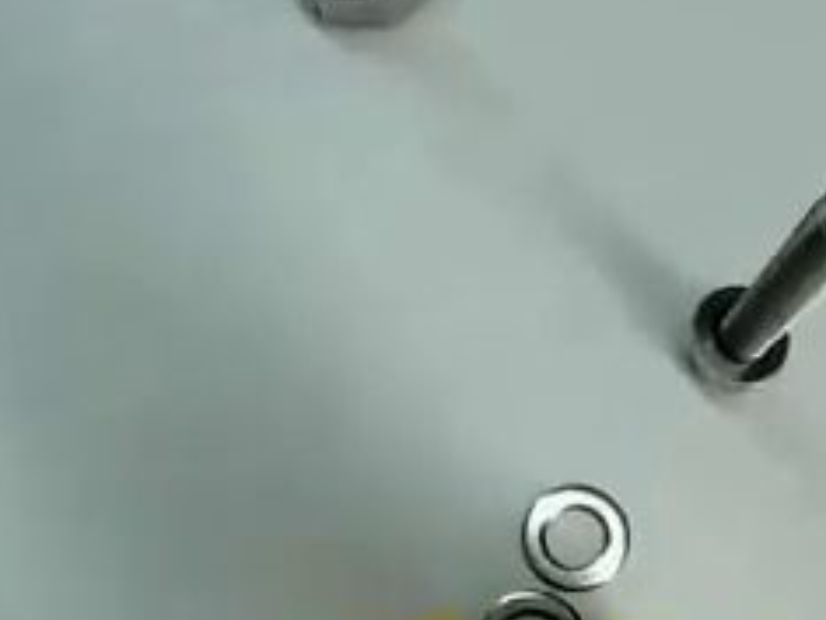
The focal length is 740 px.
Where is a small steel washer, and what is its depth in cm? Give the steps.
Pixel: (572, 576)
Edges: (523, 537), (628, 537)
Span in pixels = 628 − 523 = 105 px
True span ≈ 1.9 cm
Depth = focal length × true span / span in pixels = 740 × 1.9 / 105 = 13.4 cm
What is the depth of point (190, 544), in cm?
12.8
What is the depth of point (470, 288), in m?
0.145
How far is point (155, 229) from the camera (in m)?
0.152
